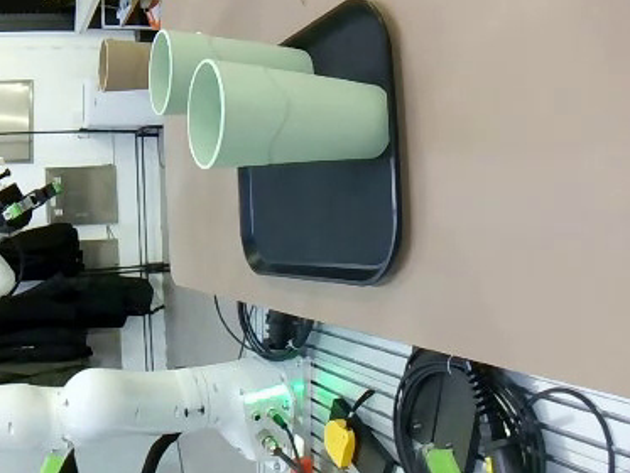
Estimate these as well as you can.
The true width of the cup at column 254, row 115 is 7.4 cm.
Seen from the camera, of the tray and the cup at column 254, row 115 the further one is the tray.
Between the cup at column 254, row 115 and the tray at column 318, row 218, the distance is 21.5 cm.
